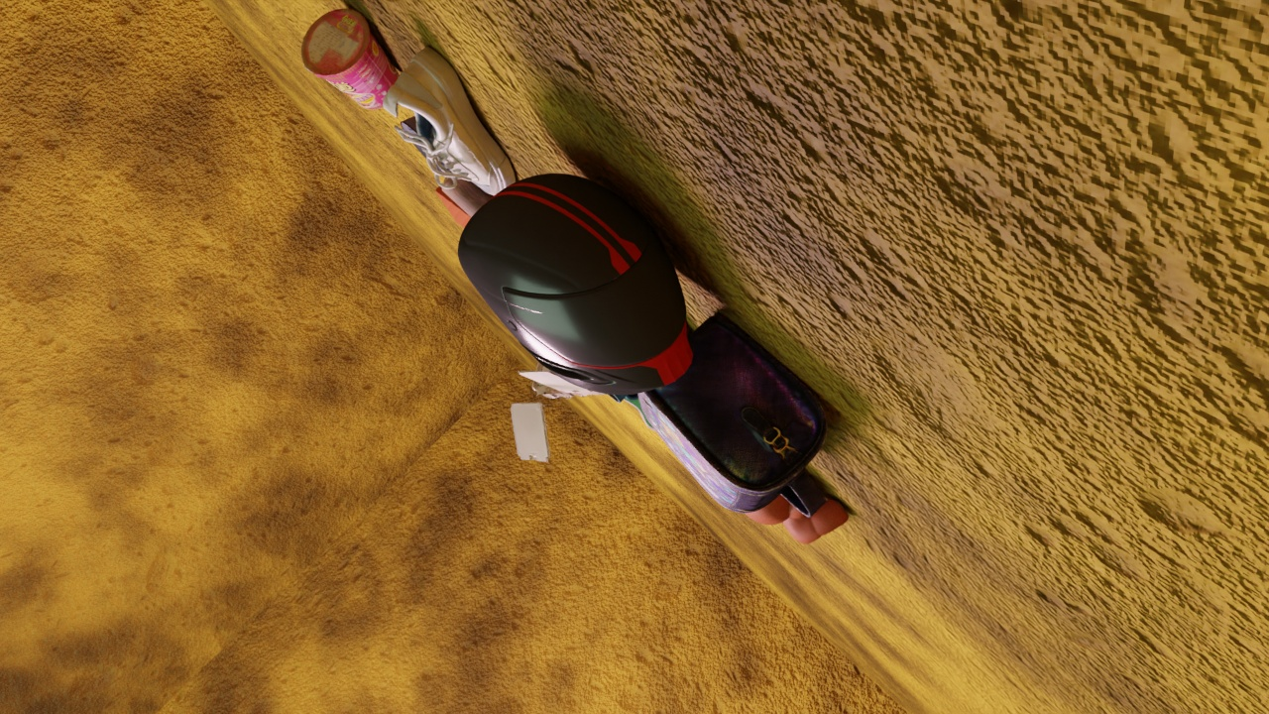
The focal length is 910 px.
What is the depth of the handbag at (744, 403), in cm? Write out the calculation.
Edges: (685, 373), (825, 501)
True size parallel to the image plane ≈ 20.4 cm
Size in the image = √((825 − 685)² + (501 − 373)²) = 190 px
Depth = focal length × true size ÷ size in the image = 910 × 20.4 ÷ 190 = 97.7 cm
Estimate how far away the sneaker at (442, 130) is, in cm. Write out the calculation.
Edges: (411, 59), (493, 195)
True size parallel to the image plane ≈ 19.2 cm
Size in the image = √((493 − 411)² + (195 − 59)²) = 159 px
Depth = focal length × true size ÷ size in the image = 910 × 19.2 ÷ 159 = 109.9 cm
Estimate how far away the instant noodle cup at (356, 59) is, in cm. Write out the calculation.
Edges: (311, 24), (395, 82)
True size parallel to the image plane ≈ 13.4 cm
Size in the image = √((395 − 311)² + (82 − 24)²) = 102 px
Depth = focal length × true size ÷ size in the image = 910 × 13.4 ÷ 102 = 119.5 cm
